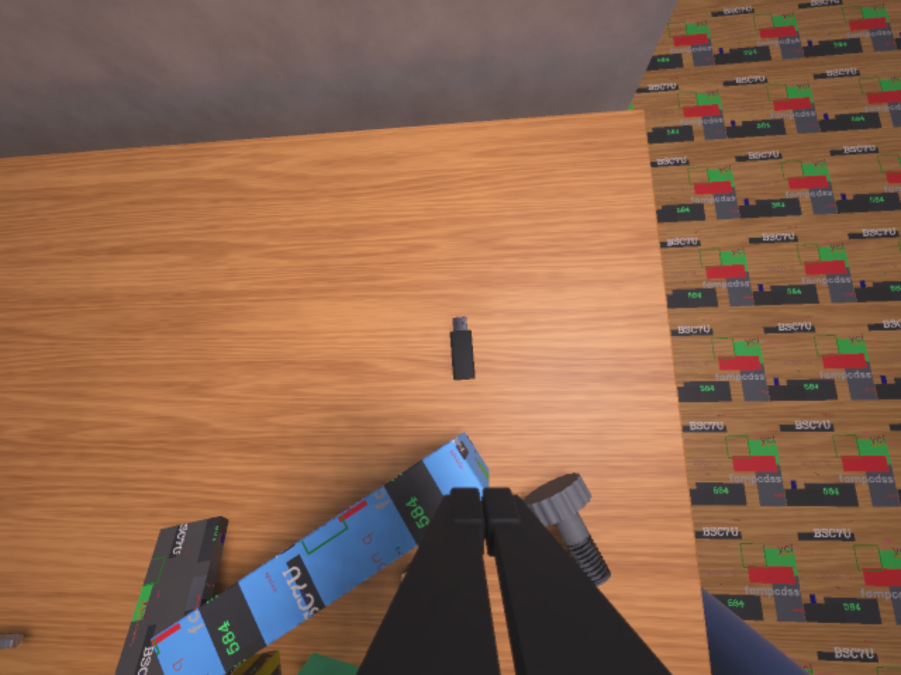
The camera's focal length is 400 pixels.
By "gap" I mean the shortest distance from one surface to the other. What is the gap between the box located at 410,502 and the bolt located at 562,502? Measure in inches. approximately 1.2 inches
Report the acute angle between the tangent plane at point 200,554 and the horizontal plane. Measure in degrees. approximately 29 degrees
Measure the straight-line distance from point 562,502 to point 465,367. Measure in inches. approximately 4.9 inches
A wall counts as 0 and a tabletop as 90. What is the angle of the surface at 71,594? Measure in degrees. approximately 90 degrees
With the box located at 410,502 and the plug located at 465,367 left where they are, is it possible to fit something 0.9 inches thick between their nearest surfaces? yep
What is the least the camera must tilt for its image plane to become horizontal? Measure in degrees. approximately 12 degrees
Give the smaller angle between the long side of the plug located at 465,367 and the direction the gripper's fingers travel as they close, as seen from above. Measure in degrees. approximately 86 degrees
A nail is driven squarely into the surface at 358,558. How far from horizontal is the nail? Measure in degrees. approximately 90 degrees
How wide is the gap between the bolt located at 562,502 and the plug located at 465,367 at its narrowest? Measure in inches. approximately 3.9 inches
